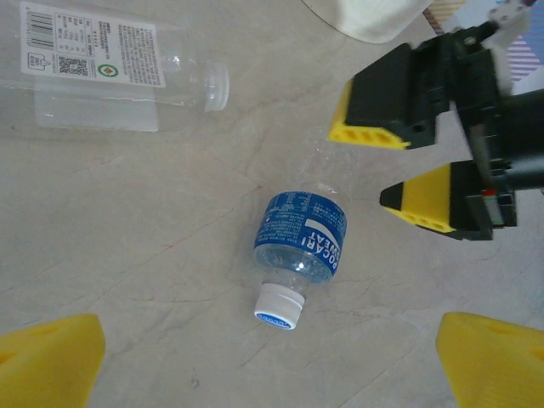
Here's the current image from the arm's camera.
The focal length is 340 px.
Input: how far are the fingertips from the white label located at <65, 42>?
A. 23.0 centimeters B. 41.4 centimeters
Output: A.
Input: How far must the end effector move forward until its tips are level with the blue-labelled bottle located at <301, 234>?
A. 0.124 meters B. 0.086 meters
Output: A.
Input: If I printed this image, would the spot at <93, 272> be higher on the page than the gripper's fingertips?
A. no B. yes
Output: B.
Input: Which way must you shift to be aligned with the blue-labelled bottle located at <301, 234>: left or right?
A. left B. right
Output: B.
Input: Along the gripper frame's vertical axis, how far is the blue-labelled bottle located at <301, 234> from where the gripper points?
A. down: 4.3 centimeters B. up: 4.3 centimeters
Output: A.
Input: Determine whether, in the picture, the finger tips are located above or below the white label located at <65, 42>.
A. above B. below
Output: B.
